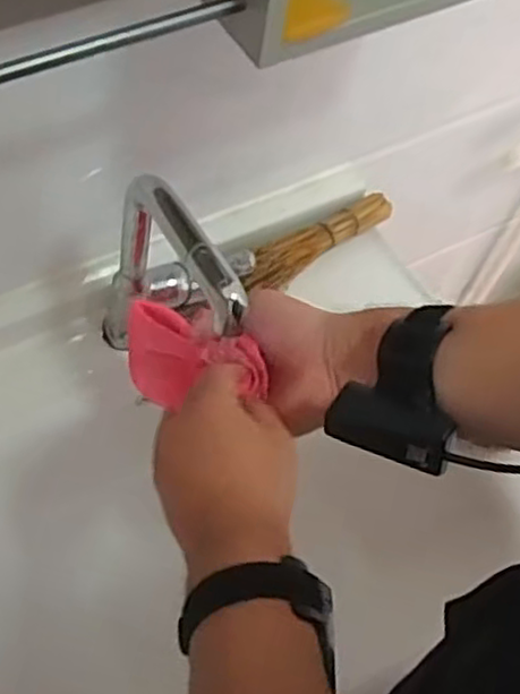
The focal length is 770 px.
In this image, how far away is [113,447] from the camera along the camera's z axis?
0.768 metres

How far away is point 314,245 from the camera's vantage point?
82.5cm

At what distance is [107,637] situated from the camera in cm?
69.1

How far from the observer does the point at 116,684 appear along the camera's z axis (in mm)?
665

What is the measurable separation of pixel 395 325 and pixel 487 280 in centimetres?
107.1

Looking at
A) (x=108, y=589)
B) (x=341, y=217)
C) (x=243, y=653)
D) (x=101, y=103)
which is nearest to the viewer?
(x=243, y=653)

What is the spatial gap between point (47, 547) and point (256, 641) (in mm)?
396

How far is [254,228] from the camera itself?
2.659 feet

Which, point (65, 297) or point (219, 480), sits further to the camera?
point (65, 297)

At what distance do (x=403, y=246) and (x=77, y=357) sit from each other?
653 mm

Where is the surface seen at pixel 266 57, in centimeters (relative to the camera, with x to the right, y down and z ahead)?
(0.3, -18.6, 50.1)

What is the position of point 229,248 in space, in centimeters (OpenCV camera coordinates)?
(-3.4, -10.1, 79.6)

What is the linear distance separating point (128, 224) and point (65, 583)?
34.6 cm

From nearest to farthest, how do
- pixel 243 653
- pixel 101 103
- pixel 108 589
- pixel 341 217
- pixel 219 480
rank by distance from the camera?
1. pixel 243 653
2. pixel 219 480
3. pixel 101 103
4. pixel 108 589
5. pixel 341 217

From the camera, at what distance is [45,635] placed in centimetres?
67.0

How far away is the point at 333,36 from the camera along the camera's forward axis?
508mm

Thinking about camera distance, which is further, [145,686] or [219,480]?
[145,686]

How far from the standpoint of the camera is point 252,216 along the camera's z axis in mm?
812

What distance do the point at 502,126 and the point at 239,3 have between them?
0.634 meters

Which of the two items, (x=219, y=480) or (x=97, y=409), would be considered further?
(x=97, y=409)

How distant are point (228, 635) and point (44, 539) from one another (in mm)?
390

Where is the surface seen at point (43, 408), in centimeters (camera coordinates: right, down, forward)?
(-21.7, 6.1, 74.5)

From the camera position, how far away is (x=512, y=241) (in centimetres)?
143.6
